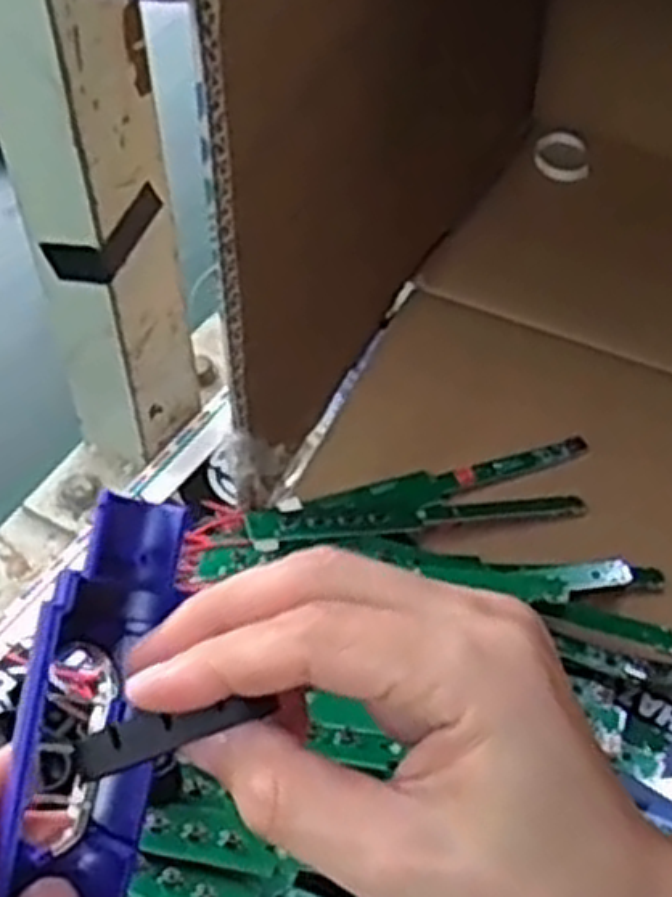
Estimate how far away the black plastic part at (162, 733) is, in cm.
27.5
